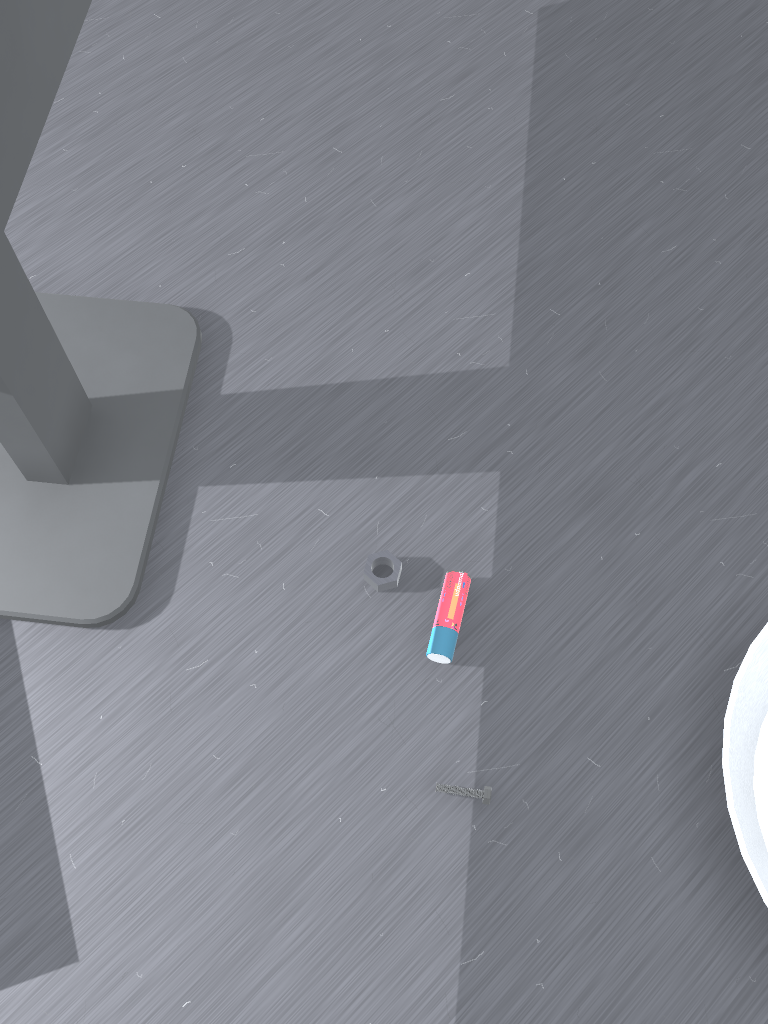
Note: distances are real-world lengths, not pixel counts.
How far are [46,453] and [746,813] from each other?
40.7 centimetres

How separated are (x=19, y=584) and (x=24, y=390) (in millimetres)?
113

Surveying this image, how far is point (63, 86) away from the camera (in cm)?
75.2

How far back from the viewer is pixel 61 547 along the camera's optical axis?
0.569 meters

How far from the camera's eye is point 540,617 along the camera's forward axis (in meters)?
0.555

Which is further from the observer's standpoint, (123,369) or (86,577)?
(123,369)

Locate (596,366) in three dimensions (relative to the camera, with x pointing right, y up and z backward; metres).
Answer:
(0.133, 0.091, -0.630)

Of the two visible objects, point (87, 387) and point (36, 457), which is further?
point (87, 387)

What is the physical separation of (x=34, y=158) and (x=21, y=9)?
7.95 inches

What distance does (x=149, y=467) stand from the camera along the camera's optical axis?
0.591m

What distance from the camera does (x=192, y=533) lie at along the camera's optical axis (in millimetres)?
582

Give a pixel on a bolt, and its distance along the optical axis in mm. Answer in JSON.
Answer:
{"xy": [468, 792], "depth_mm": 508}

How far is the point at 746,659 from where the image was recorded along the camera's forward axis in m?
0.496

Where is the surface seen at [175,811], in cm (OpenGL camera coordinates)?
(-10.6, -15.2, -51.2)

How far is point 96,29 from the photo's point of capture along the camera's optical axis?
0.779 metres

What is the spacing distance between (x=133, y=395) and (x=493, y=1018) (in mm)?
396

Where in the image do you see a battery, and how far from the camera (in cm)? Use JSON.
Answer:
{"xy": [448, 616], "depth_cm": 54.1}

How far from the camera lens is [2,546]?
56.9 centimetres

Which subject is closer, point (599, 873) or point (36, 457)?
point (599, 873)
